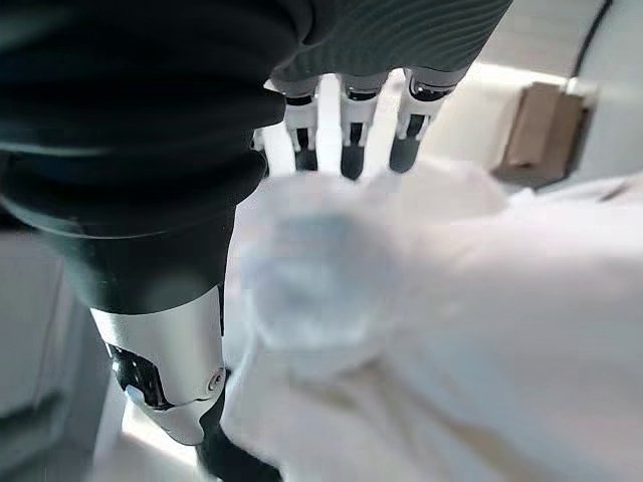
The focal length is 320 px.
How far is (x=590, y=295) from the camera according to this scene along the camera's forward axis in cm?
13.1

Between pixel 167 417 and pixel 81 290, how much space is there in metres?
0.047

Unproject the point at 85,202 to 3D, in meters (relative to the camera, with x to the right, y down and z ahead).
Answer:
(-0.038, -0.009, 0.053)

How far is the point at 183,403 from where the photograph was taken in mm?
93

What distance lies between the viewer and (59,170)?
0.050 meters

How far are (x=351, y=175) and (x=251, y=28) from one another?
14.6 cm

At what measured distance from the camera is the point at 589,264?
134mm

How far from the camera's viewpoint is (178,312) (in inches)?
3.09

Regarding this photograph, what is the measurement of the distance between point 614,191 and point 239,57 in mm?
250

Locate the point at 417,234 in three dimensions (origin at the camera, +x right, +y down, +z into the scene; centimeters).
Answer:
(4.5, -0.8, 13.1)

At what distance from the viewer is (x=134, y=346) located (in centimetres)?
8.0

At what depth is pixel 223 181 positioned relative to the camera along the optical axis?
6.3 centimetres

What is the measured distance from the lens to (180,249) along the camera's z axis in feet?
0.228

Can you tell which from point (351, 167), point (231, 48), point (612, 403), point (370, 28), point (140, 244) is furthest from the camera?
point (351, 167)

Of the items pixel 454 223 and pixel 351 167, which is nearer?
pixel 454 223

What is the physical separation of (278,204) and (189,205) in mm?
90

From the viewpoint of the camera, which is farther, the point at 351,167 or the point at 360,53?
the point at 351,167

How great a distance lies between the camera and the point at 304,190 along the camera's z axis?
15.4cm

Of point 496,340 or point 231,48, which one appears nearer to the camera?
point 231,48

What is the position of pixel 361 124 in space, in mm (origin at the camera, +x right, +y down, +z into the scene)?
(26, -64, 157)

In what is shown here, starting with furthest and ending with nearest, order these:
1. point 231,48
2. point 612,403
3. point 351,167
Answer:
1. point 351,167
2. point 612,403
3. point 231,48

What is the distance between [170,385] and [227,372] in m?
0.030

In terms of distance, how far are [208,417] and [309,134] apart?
5.07 inches
